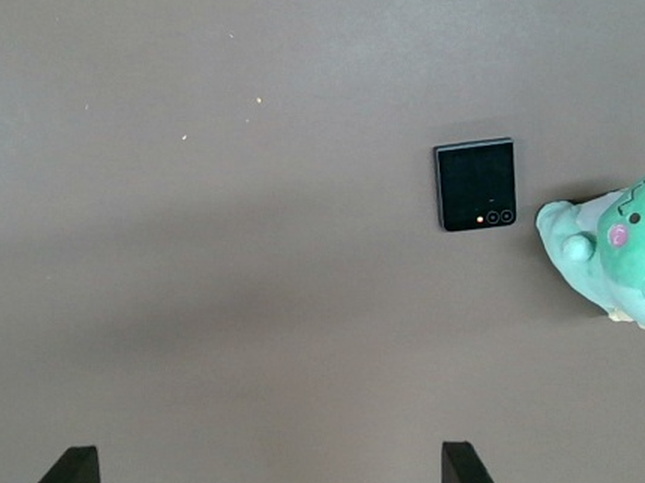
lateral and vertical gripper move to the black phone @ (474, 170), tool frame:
6.7 inches to the right, 3.3 inches up
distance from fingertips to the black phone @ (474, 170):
17.2 inches
